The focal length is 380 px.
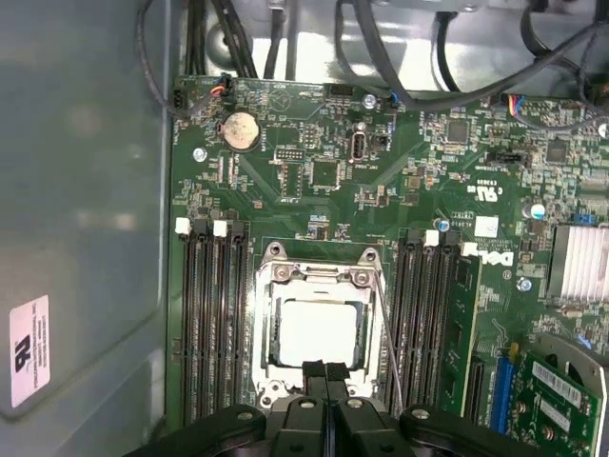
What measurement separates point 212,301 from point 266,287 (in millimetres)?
34

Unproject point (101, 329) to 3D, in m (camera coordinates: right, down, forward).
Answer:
(-0.086, 0.041, 0.158)

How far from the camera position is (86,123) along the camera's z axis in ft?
0.44

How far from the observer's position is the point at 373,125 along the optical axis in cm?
21.6

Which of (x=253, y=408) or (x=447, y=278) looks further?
(x=447, y=278)

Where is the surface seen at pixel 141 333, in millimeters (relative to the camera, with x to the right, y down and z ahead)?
(-87, 53, 199)

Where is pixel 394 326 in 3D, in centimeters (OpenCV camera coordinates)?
(5.4, 5.6, 22.6)

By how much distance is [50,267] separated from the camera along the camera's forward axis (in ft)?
0.40

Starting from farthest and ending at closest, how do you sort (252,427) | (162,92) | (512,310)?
(512,310)
(162,92)
(252,427)

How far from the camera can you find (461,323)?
20.6cm

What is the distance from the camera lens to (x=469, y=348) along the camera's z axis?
19.5cm

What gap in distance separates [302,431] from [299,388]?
138 mm

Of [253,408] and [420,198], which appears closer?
[253,408]

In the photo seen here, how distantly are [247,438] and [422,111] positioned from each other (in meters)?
0.19

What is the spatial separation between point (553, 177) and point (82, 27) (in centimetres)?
24.3

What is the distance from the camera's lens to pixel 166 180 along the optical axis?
21.6 cm

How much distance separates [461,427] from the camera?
10.2 cm

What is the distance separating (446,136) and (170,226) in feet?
0.56

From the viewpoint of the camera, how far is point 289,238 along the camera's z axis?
0.734 ft

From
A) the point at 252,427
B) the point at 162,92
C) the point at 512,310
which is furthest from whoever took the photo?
the point at 512,310

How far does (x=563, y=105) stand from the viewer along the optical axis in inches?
8.45

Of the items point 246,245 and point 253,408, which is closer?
point 253,408

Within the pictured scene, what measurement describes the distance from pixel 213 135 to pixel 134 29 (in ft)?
0.21
